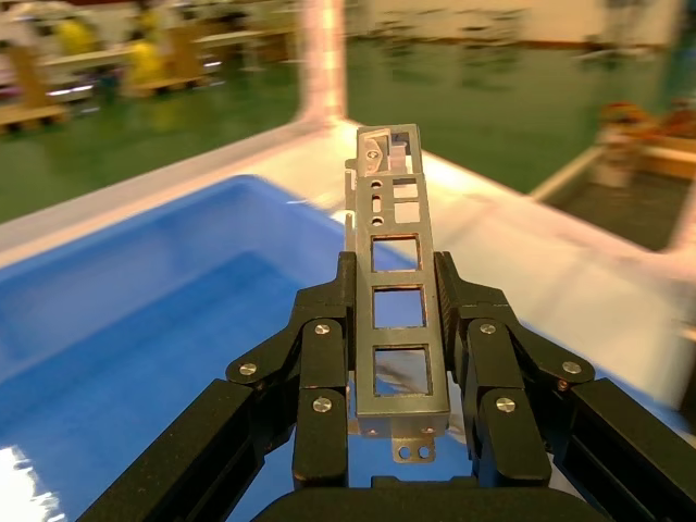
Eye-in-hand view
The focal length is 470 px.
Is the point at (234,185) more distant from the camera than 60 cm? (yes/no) no
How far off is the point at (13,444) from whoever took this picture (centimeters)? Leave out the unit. 29.2
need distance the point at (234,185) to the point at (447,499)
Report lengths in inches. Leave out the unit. 15.8
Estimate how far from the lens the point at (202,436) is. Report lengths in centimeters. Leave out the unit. 8.8
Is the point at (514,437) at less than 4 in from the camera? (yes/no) yes
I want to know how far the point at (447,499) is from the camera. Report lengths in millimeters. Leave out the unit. 69
